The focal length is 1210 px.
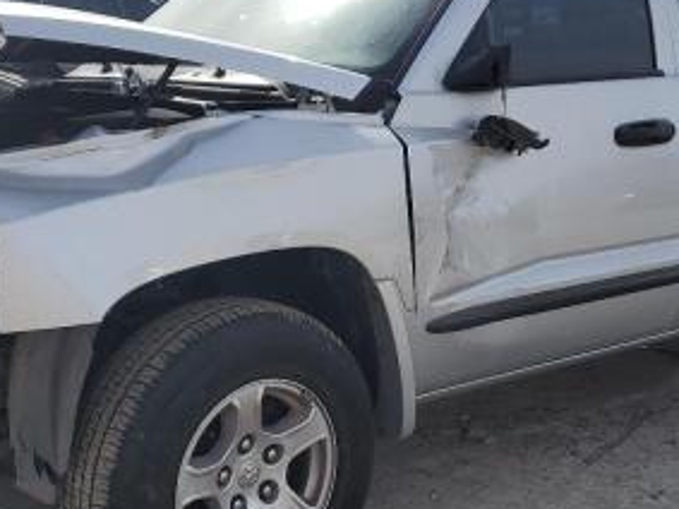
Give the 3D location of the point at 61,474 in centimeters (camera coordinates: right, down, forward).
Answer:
(-69, 54, 300)

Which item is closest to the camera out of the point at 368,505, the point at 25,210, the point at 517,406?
the point at 25,210

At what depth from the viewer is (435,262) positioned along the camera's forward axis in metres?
3.51

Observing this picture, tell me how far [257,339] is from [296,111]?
2.36ft

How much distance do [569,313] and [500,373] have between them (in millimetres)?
305

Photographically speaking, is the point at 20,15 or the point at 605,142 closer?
the point at 20,15

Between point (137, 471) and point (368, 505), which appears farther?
point (368, 505)

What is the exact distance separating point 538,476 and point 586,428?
573mm

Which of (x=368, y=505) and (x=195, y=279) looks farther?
(x=368, y=505)

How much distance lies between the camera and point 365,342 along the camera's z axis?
3.58 meters

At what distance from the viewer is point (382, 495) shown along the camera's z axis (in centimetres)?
409

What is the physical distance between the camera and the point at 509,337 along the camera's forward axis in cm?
376

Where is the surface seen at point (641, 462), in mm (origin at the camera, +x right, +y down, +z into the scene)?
(1115, 765, 4423)

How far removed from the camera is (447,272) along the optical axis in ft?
11.7

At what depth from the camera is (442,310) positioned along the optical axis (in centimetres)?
356

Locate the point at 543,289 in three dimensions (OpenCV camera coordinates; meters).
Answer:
(0.64, 0.11, 3.80)

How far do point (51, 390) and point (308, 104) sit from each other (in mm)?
1084

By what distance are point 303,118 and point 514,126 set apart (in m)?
0.66

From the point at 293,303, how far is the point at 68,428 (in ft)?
2.73

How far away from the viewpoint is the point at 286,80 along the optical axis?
10.8ft

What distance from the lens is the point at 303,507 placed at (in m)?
3.22

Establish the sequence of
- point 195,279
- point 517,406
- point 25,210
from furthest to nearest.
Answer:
point 517,406 → point 195,279 → point 25,210

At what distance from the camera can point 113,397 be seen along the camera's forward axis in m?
2.90
